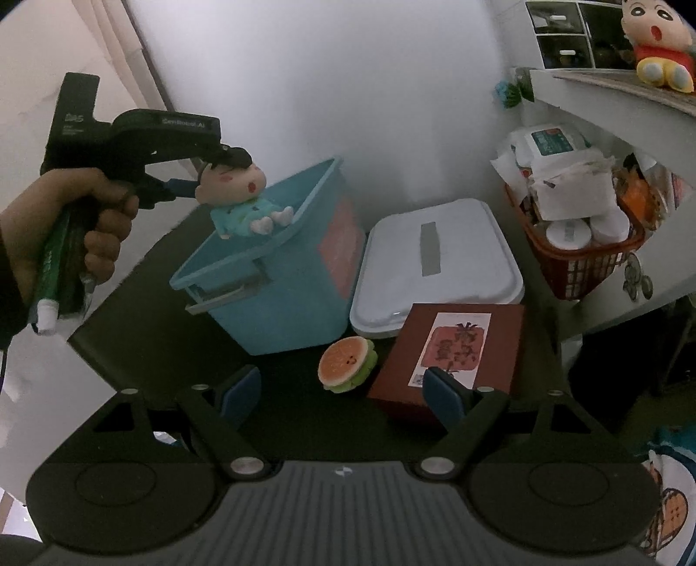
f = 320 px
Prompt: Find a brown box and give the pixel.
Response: 452,348

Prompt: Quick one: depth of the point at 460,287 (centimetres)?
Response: about 32.4 cm

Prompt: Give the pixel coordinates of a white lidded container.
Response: 439,265

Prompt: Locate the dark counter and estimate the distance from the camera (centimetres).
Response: 130,304, 35.8 cm

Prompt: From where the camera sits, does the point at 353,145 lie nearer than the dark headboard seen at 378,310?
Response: not in frame

